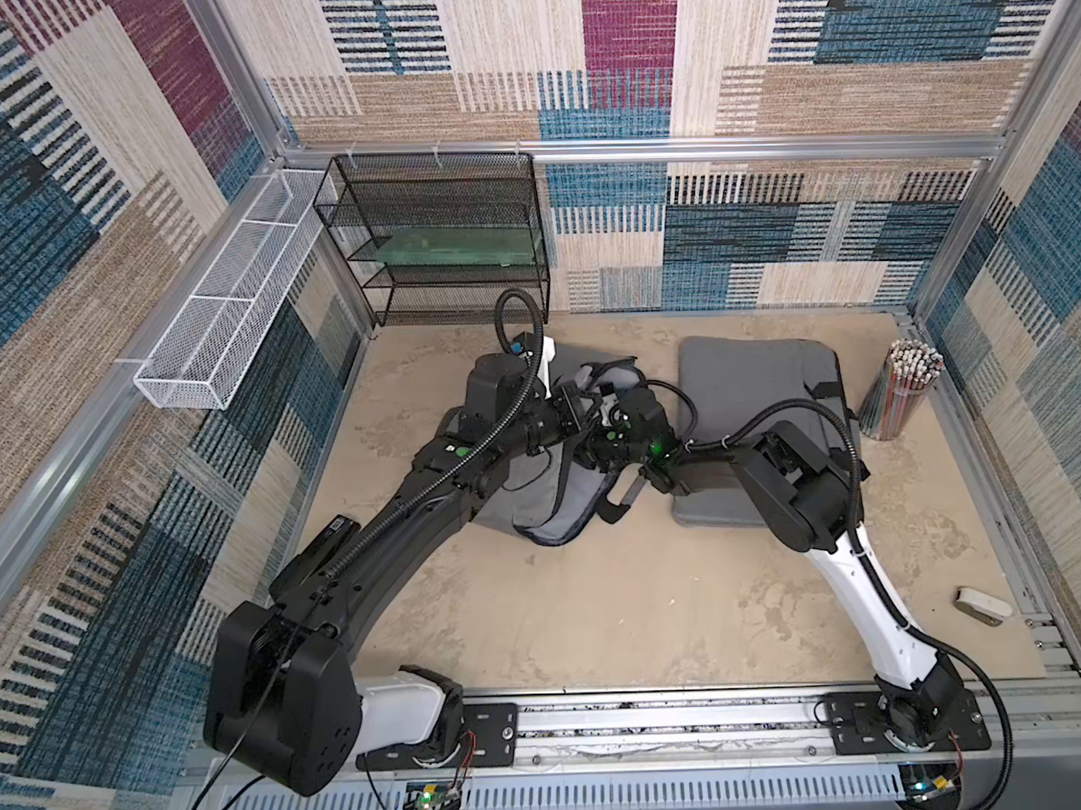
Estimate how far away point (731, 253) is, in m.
1.163
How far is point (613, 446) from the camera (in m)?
0.923
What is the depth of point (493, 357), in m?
0.652
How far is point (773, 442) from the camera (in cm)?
69.3
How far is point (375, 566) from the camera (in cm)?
47.6
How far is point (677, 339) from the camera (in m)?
1.191
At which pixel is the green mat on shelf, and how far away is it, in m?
(405, 246), 1.004 m
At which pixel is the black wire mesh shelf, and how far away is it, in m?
(423, 233), 1.033 m
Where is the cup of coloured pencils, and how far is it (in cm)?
(911, 367), 89.9 cm
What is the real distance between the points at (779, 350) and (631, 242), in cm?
36.1
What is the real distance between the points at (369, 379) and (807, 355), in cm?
86.1
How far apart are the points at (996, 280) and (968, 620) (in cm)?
57.9
